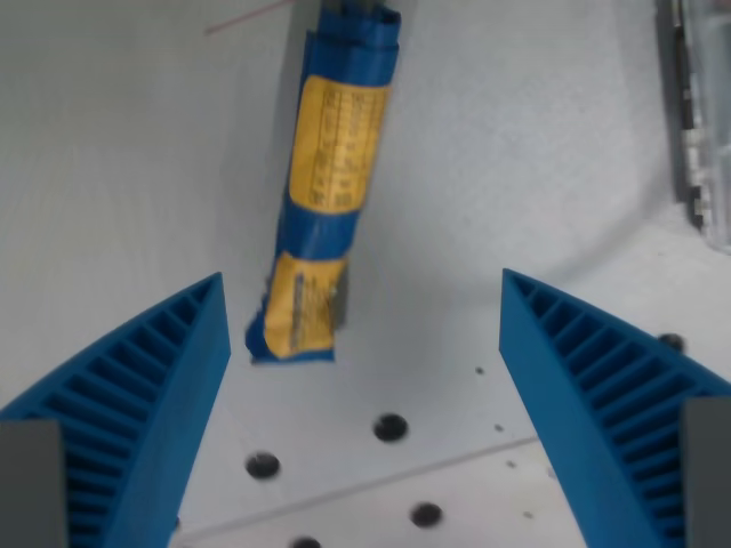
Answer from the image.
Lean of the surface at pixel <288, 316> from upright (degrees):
78°
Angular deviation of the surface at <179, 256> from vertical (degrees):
90°
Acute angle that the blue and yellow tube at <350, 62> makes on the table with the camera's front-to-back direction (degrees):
15°
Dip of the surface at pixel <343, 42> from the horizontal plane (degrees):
36°
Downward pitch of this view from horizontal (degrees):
65°
